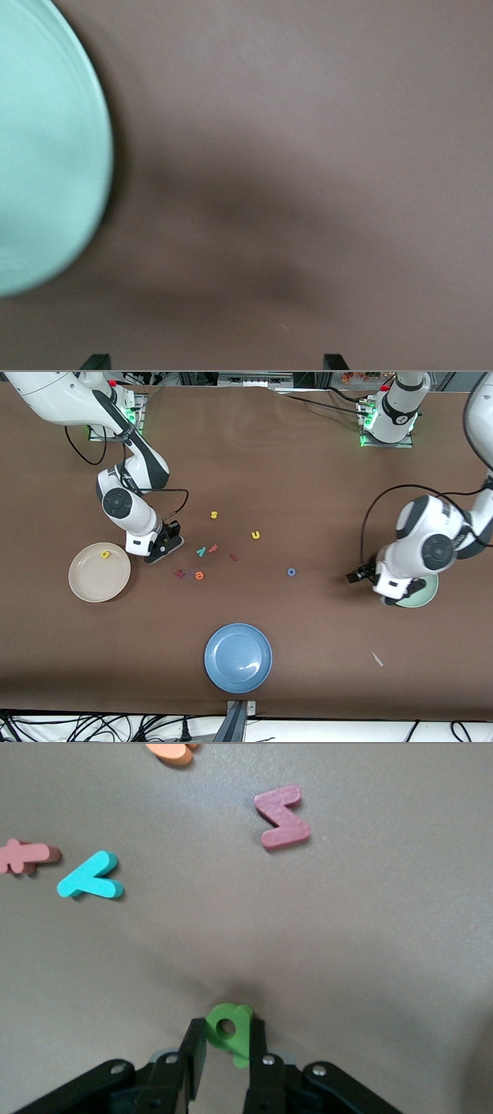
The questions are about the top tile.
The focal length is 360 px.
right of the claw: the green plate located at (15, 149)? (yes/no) no
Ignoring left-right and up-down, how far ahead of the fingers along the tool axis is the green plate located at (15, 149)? Approx. 6 centimetres.
